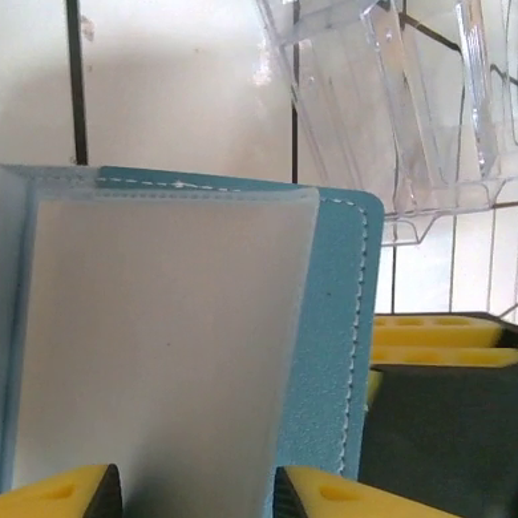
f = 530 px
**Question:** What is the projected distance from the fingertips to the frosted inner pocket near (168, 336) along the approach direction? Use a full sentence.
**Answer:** Depth-wise, along the approach, the frosted inner pocket near (168, 336) lies in front of the fingers by 8 millimeters.

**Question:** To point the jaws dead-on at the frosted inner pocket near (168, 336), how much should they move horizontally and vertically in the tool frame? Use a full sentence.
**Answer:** In the gripper frame, pointing the fingers straight at the frosted inner pocket near (168, 336) calls for a shift of 5 millimeters to the left and 27 millimeters up.

